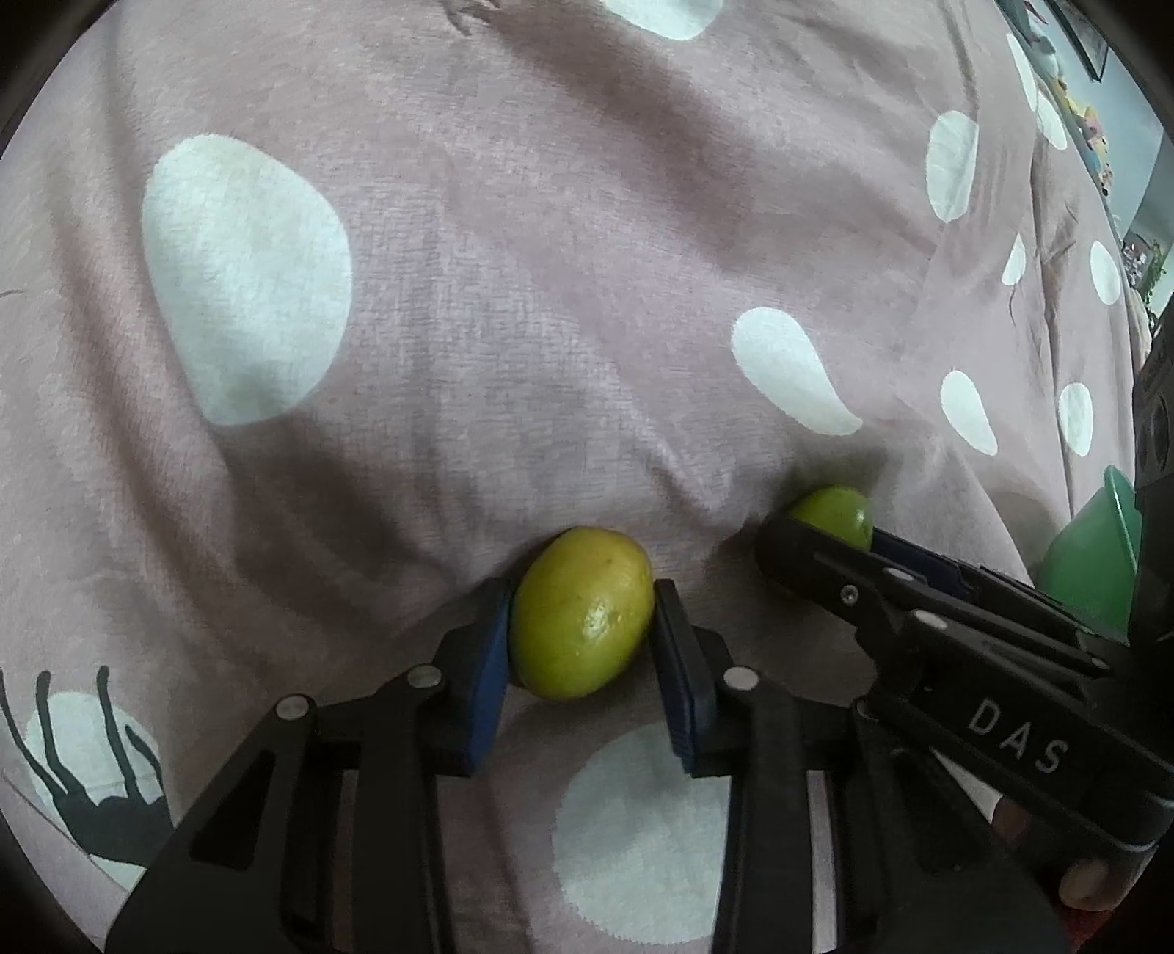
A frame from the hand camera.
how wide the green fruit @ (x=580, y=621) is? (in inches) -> I'd estimate 1.3 in.
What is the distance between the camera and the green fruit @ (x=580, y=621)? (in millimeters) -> About 96 mm from the camera.
